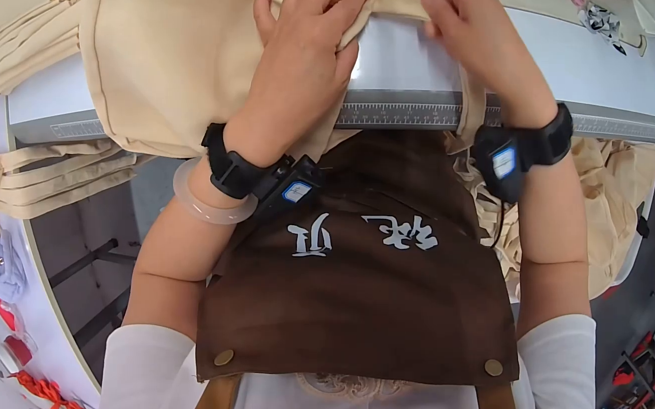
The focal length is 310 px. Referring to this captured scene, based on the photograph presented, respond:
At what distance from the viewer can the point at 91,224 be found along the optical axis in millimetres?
1141

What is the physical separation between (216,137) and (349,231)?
0.14 m

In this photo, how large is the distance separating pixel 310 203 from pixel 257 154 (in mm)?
121

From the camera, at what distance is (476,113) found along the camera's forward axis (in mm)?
252

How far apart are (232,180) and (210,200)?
0.130 feet

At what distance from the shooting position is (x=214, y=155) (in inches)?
8.84

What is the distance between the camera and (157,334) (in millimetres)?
208

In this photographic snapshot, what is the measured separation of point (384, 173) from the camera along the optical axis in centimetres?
41.8

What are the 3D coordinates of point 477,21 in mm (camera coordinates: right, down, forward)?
(109, -120, 167)

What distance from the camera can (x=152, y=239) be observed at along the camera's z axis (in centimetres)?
26.0

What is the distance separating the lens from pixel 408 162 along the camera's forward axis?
405 mm

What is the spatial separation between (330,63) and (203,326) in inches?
8.21

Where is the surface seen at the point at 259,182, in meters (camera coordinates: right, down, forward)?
(-0.056, -0.018, 0.252)

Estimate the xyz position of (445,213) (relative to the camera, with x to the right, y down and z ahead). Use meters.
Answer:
(0.164, 0.015, 0.408)

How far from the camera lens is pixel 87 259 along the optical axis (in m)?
0.92

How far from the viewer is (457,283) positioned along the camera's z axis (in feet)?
0.73
